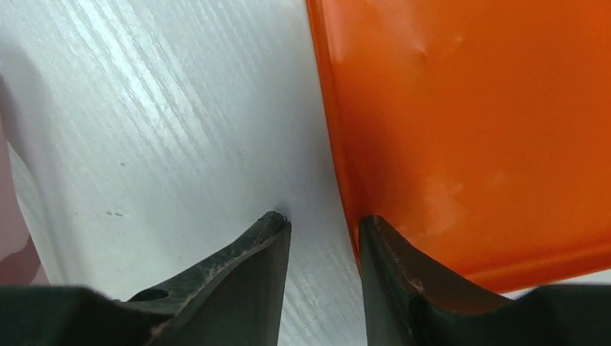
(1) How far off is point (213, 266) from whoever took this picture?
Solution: ~93 millimeters
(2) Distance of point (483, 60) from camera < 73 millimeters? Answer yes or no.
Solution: No
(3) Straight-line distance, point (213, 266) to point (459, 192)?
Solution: ~99 millimeters
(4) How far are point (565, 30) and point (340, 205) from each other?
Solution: ~100 millimeters
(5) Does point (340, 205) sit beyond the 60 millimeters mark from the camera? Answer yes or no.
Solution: Yes
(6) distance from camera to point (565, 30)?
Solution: ~133 millimeters
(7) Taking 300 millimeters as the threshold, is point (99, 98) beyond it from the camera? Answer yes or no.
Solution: No
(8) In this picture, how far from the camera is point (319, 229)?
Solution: ~154 millimeters
